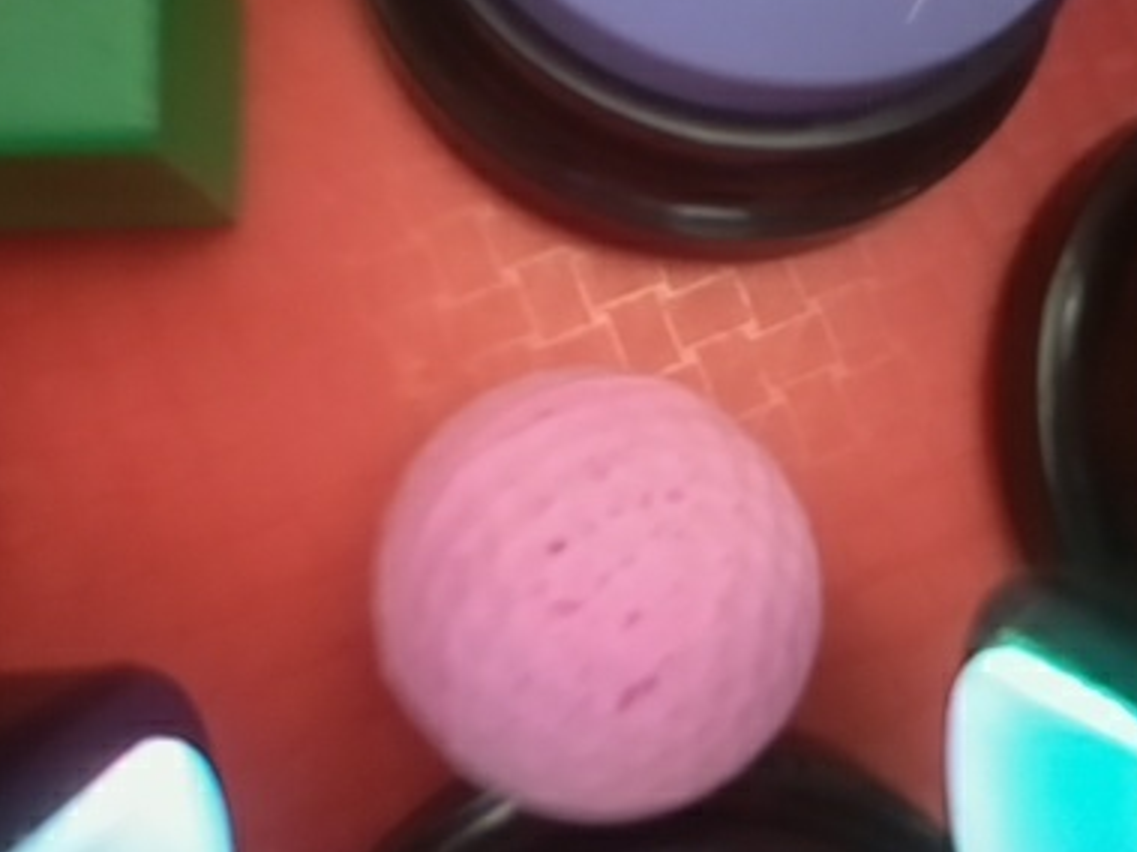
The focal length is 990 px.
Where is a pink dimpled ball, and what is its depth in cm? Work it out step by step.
Position in the image: (598, 577)
Edge pixels: (597, 373), (597, 820)
Size in pixels = 820 − 373 = 447 px
Physical size ≈ 3.9 cm
Depth = focal length × physical size / size in pixels = 990 × 3.9 / 447 = 8.6 cm
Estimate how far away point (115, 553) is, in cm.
10.7
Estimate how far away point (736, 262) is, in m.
0.120
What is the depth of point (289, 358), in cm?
11.1
